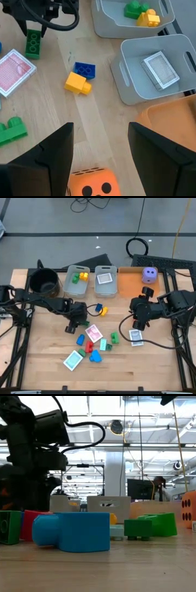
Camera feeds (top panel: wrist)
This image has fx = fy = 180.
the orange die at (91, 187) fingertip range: 21 centimeters.
